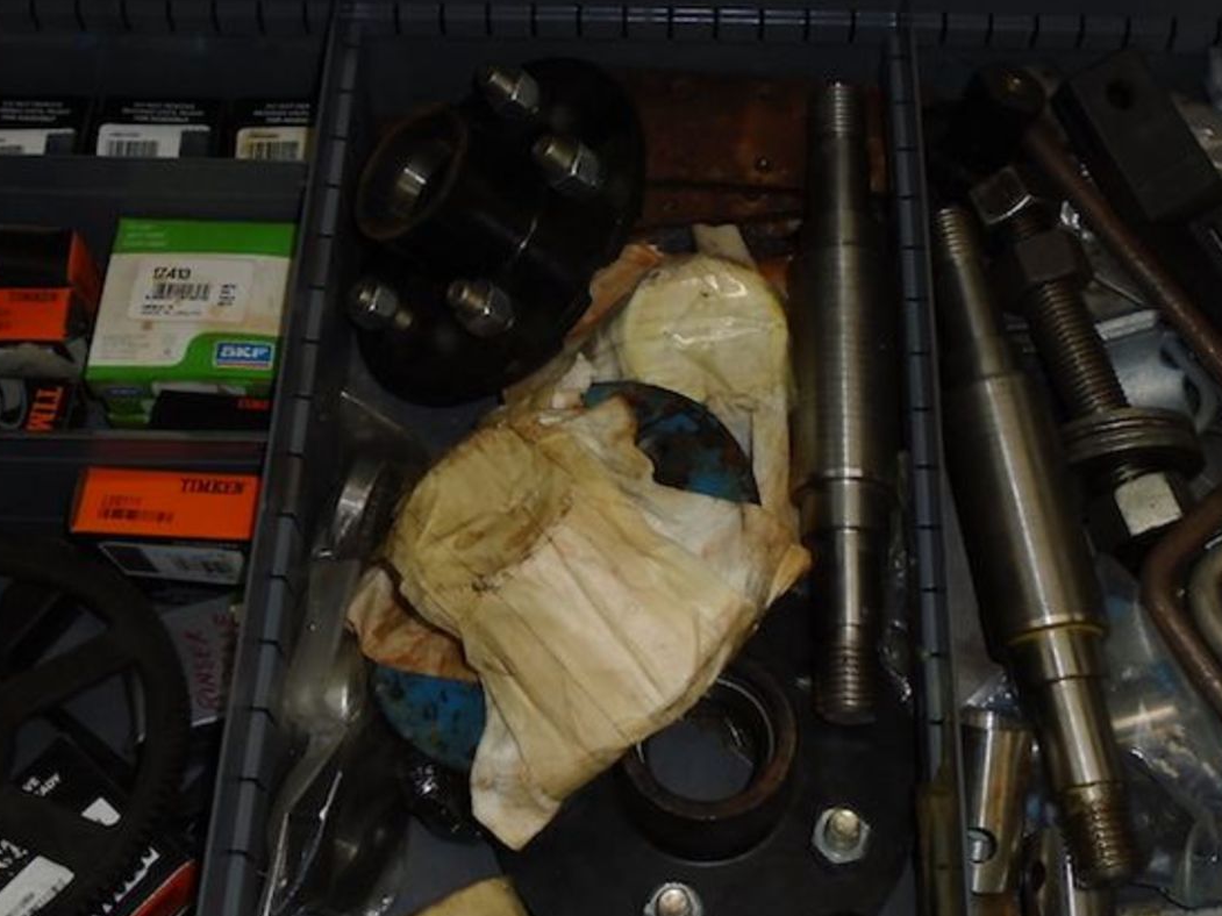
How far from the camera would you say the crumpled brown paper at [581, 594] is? 71 cm
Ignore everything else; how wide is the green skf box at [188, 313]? 8 cm
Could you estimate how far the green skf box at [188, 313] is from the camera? 79 cm
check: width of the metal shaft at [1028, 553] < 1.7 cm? no
